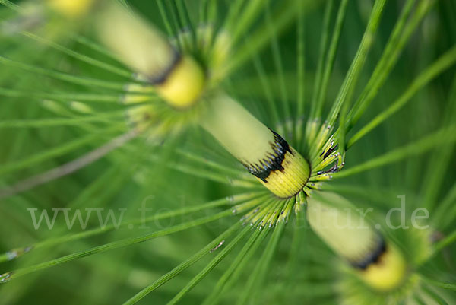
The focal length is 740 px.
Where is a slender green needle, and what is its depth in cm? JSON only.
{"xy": [128, 243], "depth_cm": 12.9}
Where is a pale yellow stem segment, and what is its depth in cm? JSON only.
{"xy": [256, 147], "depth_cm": 14.0}
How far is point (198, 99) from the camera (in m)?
0.155
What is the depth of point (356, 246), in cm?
15.5
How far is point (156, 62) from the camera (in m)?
0.145
